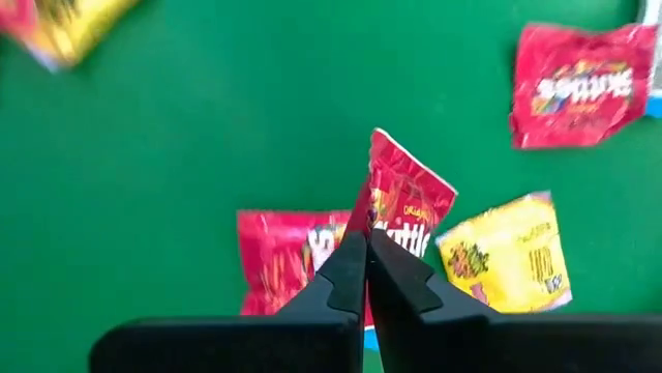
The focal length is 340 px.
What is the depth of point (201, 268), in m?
0.196
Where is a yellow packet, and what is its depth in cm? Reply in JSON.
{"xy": [502, 254], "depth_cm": 21.0}
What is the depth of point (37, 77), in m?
0.180
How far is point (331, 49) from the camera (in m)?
0.197
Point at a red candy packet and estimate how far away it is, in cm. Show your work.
Location: (582, 74)
Edges: (583, 32), (583, 145)
Size in pixels = 145 - 32 = 113 px
Actual size: about 6.9 cm
Distance = focal length * actual size / size in pixels = 340 * 6.9 / 113 = 20.8 cm
